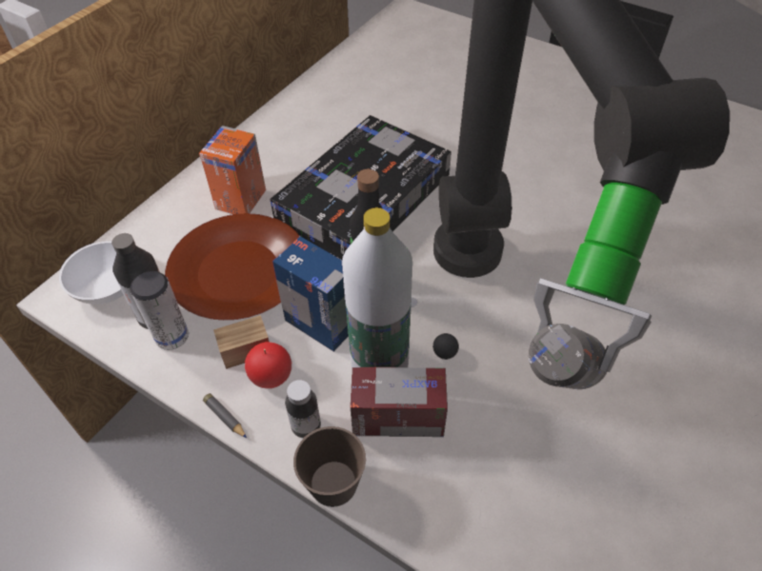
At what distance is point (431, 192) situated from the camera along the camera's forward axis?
4.104 ft

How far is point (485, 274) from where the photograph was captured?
111.8cm

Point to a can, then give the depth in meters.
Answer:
(159,309), 0.956 meters

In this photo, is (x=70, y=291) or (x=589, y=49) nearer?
(x=589, y=49)

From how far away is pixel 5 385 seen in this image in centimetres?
179.2

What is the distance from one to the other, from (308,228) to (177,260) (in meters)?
0.225

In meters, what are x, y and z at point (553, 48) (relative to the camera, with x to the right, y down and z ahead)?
(0.400, -0.550, 1.551)

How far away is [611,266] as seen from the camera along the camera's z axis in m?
0.651

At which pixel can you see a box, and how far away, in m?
(398, 402), 0.882 m

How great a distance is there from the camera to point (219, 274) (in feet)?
3.693

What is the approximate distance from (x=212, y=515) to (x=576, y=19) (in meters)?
1.341

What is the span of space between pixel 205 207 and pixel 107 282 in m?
0.223

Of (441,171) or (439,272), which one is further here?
(441,171)

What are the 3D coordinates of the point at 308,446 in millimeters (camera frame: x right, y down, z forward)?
(-94, 209, 868)

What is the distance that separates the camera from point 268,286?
1.108m

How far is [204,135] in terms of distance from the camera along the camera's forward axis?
1567 mm

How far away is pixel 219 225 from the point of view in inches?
46.42

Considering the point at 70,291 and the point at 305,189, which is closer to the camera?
the point at 70,291

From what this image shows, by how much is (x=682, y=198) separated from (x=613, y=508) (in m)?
0.631
